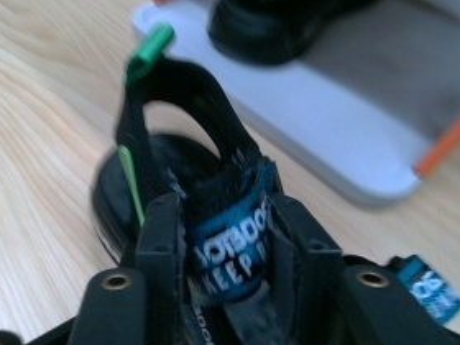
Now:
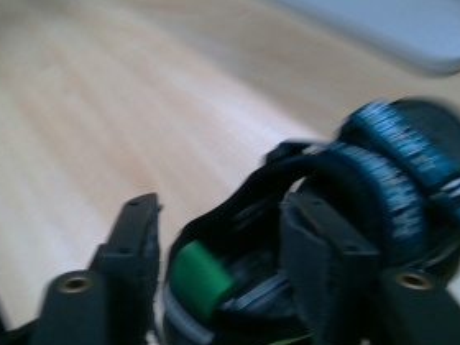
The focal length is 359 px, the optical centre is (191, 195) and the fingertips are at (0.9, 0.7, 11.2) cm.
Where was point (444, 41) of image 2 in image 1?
[375, 171]
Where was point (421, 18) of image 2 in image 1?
[351, 138]
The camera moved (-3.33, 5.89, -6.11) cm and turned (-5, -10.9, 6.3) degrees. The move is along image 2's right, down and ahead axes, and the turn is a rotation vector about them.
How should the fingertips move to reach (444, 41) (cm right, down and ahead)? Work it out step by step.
In image 1: (375, 171)
Lens distortion: small
Corrected for the turn = (375, 171) rotated by (5, 10.9, -6.3) degrees = (469, 107)
Parallax in y = 107 - 41 = 66 px
Pixels from centre = 107 - 195 = -88 px
Depth = (focal length * move down - pixels from centre * move ahead) / parallax = (359 * 5.89 - (-88) * (-6.11)) / 66 = (2114.51 - 537.68) / 66 = 1576.83 / 66 = 23.9 cm
Right of the camera: about 17.1 cm
Down from the camera: about -10.3 cm
From the fingertips = (right, down, depth) - fingertips = (17.1, -10.3, 23.9) - (0.9, 0.7, 11.2) = (16.2, -11.0, 12.7) cm
Would closing now pinch that exact spot? no
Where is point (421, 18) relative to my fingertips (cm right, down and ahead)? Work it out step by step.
In image 1: (351, 138)
Lens distortion: small
Corrected for the turn = (351, 138) rotated by (5, 10.9, -6.3) degrees = (436, 73)
Parallax in y = 73 - 18 = 55 px
Pixels from centre = 73 - 195 = -122 px
Depth = (focal length * move down - pixels from centre * move ahead) / parallax = (359 * 5.89 - (-122) * (-6.11)) / 55 = (2114.51 - 745.42) / 55 = 1369.09 / 55 = 24.9 cm
Right of the camera: about 16.1 cm
Down from the camera: about -12.4 cm
From the fingertips = (right, down, depth) - fingertips = (16.1, -12.4, 24.9) - (0.9, 0.7, 11.2) = (15.2, -13.1, 13.7) cm
Would closing now pinch that exact spot? no
